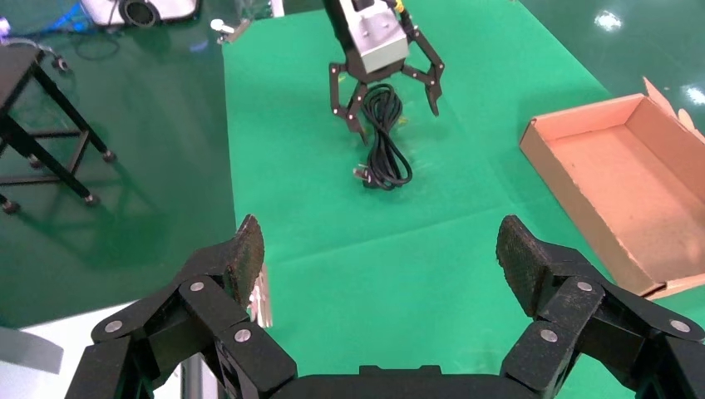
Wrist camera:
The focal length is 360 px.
how far between the surface at 87,371 and the surface at 377,91
Use cm. Number only.
54.0
does the surface at 160,323 sit further than 19cm away from the lens
No.
how far between the surface at 136,257 and the surface at 155,148
Use cm. Number only.
46.9
